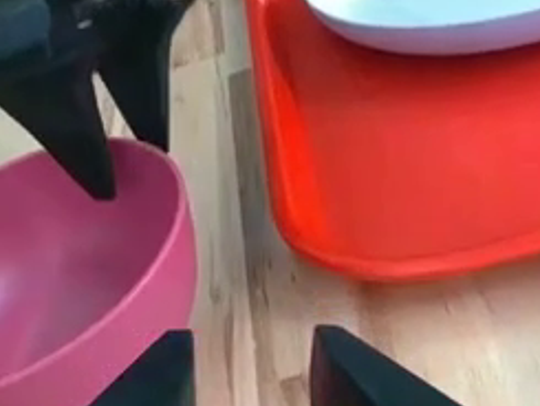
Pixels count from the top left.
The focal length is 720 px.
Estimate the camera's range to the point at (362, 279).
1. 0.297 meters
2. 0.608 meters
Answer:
1.
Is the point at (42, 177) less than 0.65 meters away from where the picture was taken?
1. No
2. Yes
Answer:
2.
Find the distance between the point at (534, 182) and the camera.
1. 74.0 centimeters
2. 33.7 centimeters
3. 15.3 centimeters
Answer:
2.
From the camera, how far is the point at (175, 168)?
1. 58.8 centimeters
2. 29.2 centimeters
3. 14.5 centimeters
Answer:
2.
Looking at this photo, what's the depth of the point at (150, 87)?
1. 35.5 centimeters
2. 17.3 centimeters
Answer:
1.
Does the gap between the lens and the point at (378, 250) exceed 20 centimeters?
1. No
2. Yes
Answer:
2.
